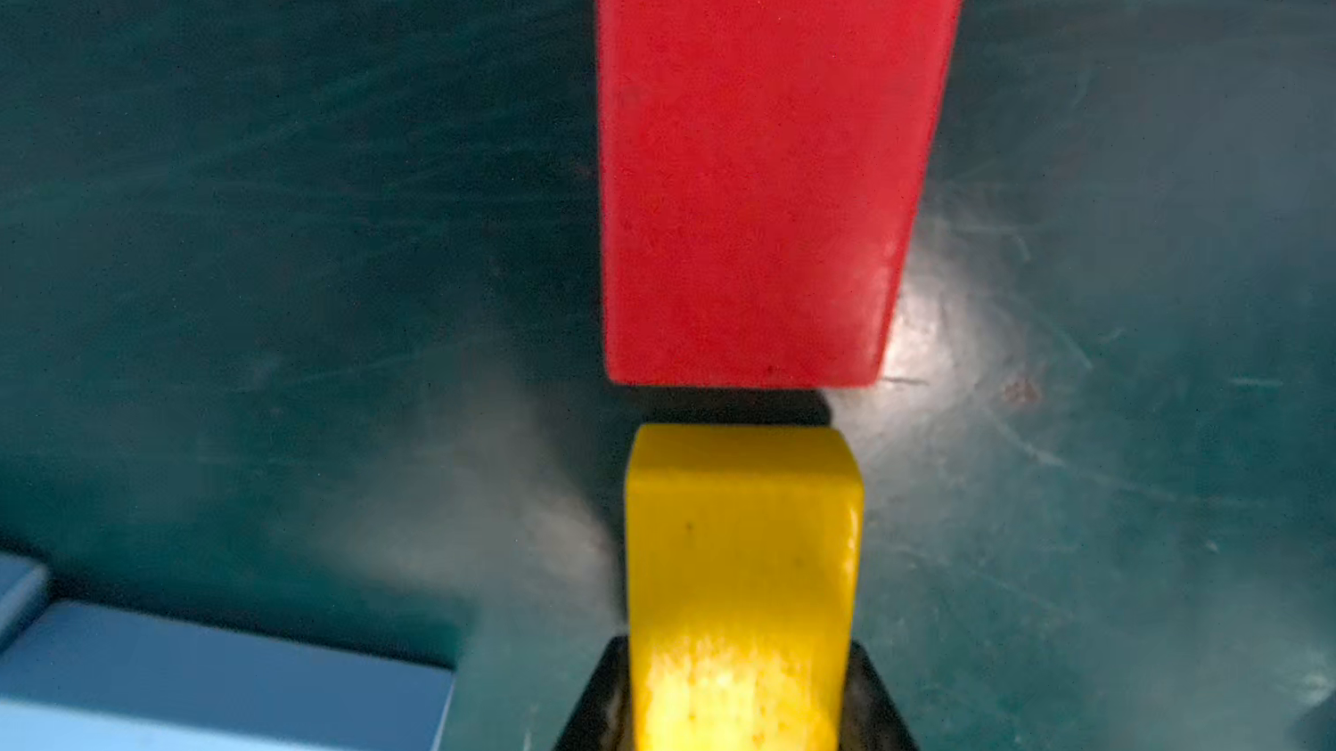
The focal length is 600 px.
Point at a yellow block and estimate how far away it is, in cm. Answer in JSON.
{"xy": [742, 500], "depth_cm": 7.1}
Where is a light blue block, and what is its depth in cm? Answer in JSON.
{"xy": [143, 722], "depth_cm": 8.7}
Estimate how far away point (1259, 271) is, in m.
0.080
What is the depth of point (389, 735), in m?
0.096
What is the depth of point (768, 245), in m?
0.061
